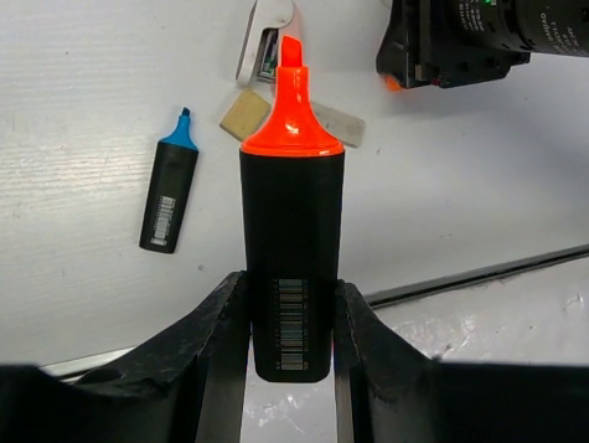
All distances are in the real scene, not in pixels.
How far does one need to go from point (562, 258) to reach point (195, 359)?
17.06 inches

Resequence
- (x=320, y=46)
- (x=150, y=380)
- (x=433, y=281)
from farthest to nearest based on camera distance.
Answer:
(x=433, y=281) > (x=320, y=46) > (x=150, y=380)

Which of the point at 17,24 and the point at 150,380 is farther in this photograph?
the point at 17,24

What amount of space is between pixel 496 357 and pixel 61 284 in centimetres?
34.8

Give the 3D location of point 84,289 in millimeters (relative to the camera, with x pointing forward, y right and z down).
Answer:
(332, -141, 46)

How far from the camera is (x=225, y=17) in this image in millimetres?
351

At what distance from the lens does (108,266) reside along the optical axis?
33.5 centimetres

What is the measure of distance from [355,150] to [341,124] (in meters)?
0.025

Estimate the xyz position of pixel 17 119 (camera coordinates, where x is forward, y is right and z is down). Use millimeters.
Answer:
(320, -178, -65)

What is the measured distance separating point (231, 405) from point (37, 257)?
10.56 inches

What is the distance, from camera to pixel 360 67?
0.376 m

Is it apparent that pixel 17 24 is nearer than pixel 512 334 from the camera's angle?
Yes

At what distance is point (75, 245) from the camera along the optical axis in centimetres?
33.0

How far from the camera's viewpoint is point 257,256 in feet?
0.439

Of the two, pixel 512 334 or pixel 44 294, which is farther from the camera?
pixel 512 334

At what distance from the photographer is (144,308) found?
0.341 meters

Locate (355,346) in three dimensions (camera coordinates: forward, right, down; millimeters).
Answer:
(91, 11, 24)

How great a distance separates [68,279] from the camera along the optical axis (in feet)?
1.079

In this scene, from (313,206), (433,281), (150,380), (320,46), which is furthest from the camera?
(433,281)

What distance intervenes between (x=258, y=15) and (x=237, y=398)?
0.928 ft

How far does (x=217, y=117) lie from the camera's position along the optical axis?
351mm

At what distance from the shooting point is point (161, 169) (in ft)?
1.083

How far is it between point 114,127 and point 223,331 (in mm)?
272
